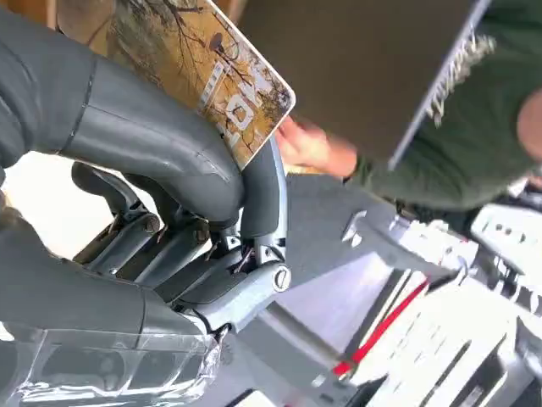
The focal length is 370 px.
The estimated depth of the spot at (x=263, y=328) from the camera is one hundred fifty-five centimetres.
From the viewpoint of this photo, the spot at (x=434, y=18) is twenty centimetres away.
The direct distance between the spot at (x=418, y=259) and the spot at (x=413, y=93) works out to three hundred thirty-six centimetres.
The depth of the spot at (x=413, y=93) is twenty-two centimetres.
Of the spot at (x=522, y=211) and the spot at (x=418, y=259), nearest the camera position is the spot at (x=522, y=211).
